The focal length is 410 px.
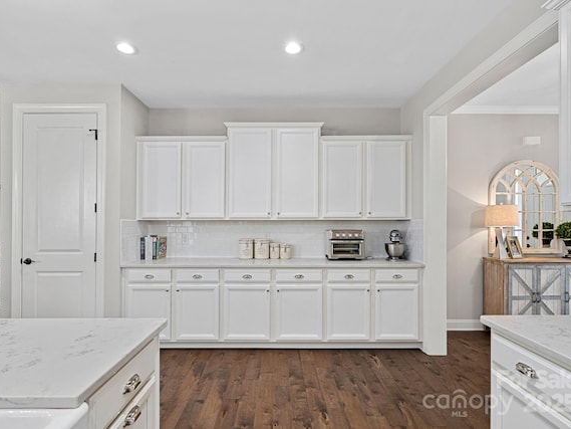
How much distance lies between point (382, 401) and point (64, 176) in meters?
3.48

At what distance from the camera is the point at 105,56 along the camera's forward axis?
3.34 meters

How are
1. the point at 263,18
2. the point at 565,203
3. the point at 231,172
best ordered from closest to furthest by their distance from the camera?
the point at 565,203, the point at 263,18, the point at 231,172

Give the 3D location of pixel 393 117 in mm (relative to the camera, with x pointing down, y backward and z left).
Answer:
(-1168, -4885, -1299)

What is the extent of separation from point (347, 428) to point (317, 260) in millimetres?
2133

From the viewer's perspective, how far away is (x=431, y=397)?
10.1 feet

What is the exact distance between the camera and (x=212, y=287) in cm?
416

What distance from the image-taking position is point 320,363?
3.82 metres

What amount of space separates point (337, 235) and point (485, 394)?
2.02 m

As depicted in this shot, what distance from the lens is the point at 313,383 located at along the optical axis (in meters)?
3.34

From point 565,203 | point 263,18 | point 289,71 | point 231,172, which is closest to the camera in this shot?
point 565,203

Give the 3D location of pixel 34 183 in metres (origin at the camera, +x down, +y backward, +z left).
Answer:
(-0.30, -3.90, 2.44)

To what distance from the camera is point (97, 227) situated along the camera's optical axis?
3.92 metres

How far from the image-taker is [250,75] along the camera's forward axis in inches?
149

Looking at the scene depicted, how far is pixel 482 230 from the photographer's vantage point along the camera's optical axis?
5012 millimetres

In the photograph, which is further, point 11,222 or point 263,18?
point 11,222

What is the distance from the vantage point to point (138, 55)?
333 centimetres

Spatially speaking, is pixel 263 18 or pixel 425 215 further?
pixel 425 215

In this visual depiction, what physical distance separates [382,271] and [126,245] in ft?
8.67

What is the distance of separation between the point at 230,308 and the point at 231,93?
7.40ft

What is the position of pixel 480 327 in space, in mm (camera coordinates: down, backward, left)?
(1371, -4984, -2374)

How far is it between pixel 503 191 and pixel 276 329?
326 cm
